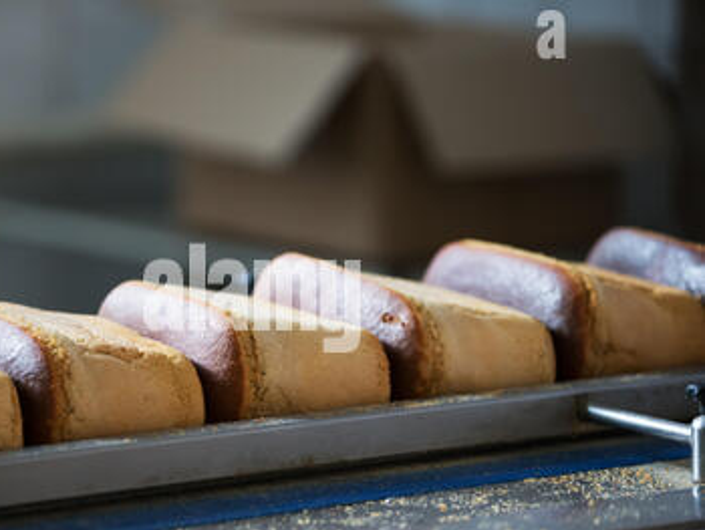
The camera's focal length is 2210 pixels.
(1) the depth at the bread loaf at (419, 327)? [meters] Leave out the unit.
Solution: 1.27
